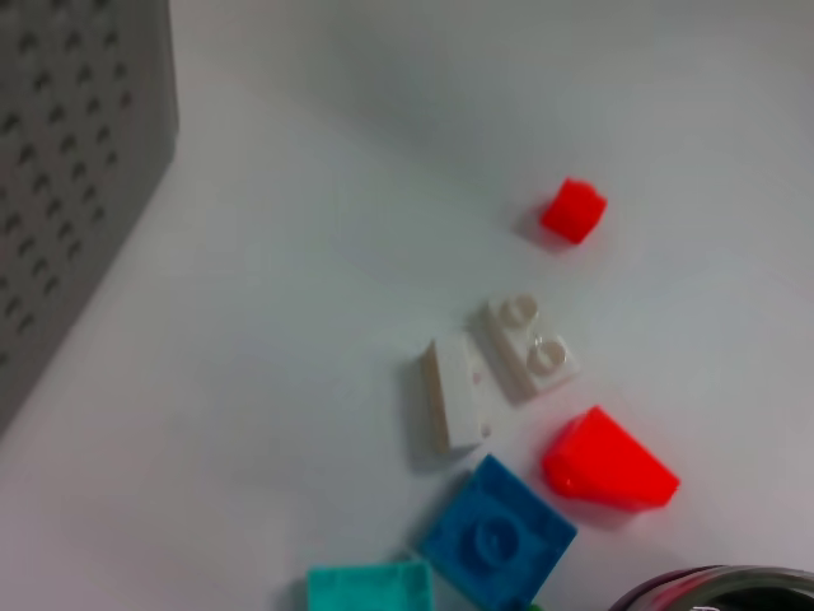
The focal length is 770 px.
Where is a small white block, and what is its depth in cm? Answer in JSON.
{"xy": [536, 353], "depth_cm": 23.5}
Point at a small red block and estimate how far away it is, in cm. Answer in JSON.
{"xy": [578, 206], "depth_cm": 24.6}
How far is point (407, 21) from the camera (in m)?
0.27
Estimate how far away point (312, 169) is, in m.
0.24
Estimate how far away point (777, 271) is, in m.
0.26
